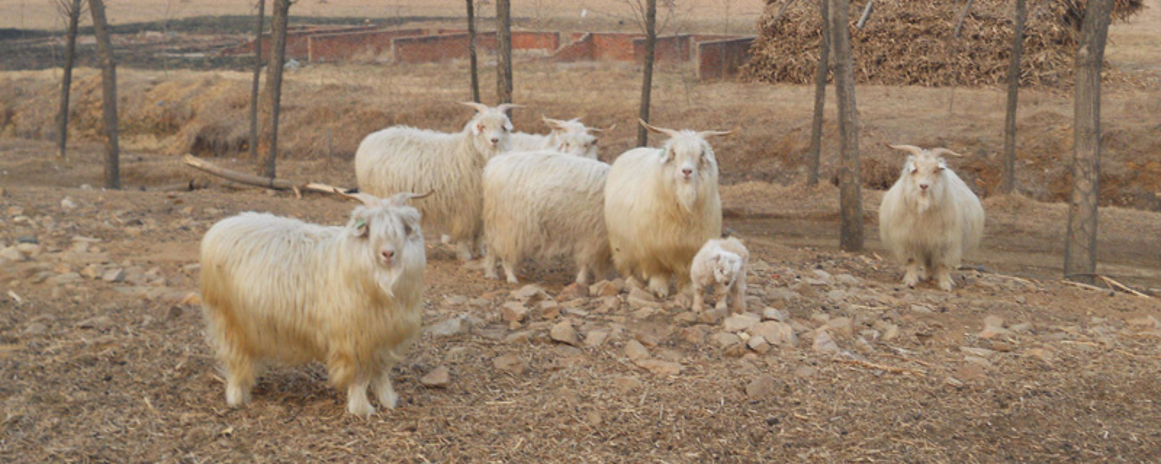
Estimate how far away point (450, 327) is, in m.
7.81
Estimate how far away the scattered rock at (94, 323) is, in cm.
760.2
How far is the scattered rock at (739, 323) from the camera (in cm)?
798.6
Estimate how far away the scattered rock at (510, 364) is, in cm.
706.6
